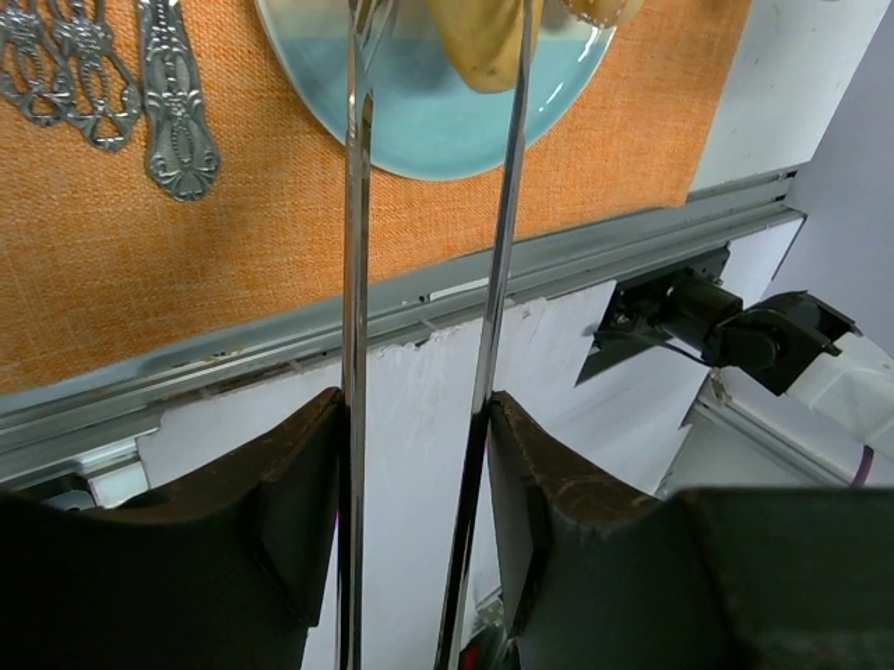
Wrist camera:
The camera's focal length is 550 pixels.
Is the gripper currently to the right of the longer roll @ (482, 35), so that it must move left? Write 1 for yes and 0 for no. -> 0
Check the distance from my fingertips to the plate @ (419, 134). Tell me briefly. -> 155 mm, roughly.
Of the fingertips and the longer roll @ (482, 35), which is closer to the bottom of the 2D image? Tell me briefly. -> The fingertips are nearer the bottom of the 2D image than the longer roll @ (482, 35).
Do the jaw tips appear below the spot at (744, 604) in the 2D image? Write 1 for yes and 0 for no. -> 0.
